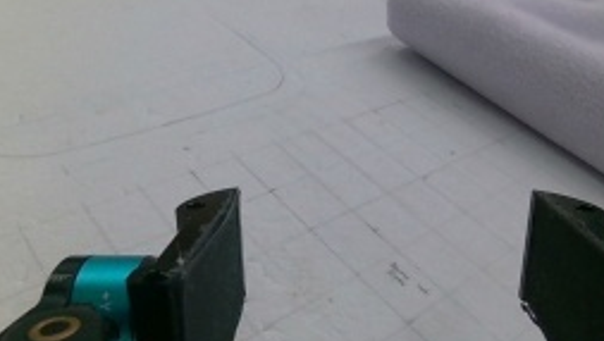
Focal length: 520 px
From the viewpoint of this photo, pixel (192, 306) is 7.3 cm away.
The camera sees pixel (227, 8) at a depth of 32.6 cm.
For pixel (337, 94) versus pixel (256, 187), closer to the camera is pixel (256, 187).
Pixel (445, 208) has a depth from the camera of 20.1 cm.
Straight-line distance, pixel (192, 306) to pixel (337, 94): 19.9 cm.
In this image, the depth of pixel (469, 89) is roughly 28.6 cm.
